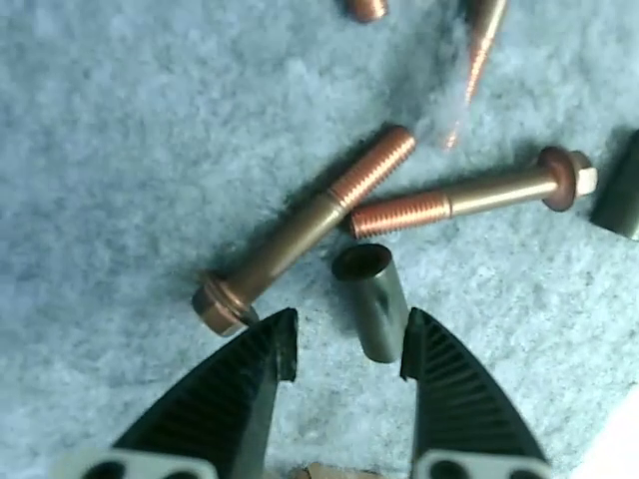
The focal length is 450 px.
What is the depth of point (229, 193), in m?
0.12
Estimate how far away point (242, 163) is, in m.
0.12
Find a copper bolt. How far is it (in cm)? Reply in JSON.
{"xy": [562, 177], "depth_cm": 13.3}
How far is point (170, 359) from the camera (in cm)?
13.1
